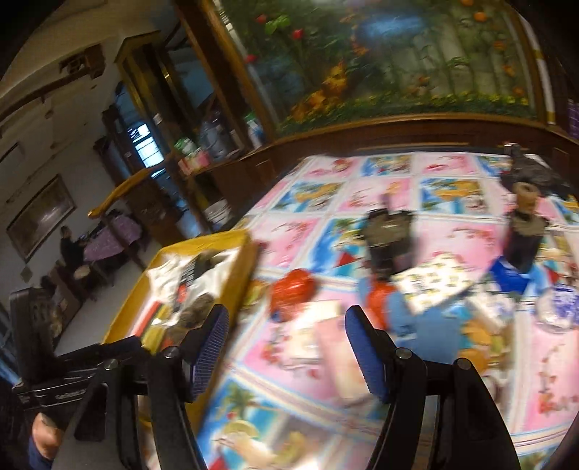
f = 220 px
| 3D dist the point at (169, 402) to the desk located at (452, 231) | 13in. |
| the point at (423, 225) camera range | 11in. |
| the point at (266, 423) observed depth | 6in. |
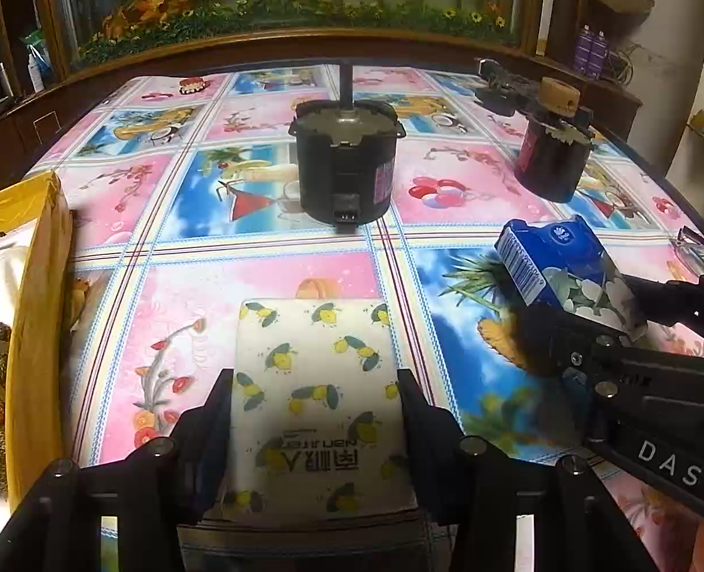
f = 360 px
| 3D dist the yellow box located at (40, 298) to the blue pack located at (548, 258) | 9in. |
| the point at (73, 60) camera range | 33in. |
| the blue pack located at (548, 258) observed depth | 6in. |
